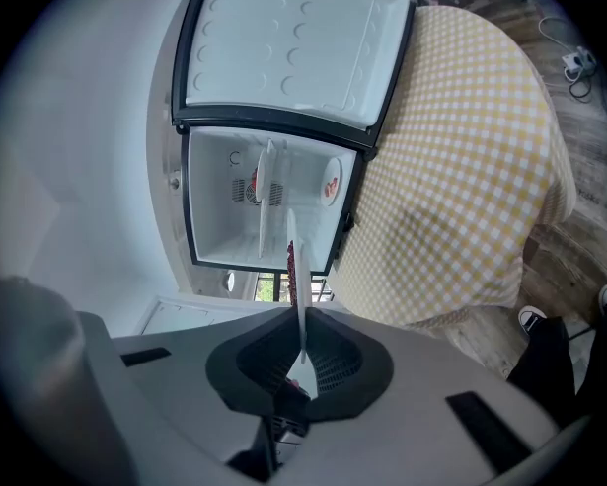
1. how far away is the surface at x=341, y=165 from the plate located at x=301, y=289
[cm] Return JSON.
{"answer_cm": 38}
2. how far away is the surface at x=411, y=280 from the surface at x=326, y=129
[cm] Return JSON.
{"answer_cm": 33}
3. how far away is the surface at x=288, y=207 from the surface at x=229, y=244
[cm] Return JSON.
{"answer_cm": 27}
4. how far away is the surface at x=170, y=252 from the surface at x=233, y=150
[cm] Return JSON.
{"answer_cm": 152}
